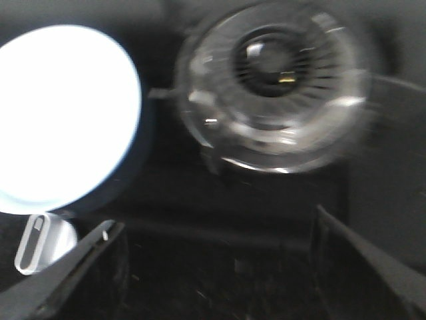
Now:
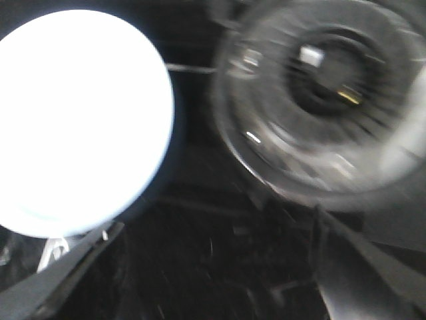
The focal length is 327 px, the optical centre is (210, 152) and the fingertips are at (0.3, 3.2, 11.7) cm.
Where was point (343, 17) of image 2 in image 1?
[268, 20]
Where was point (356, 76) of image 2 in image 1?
[291, 58]
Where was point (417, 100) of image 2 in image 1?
[344, 61]
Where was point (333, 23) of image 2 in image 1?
[262, 25]
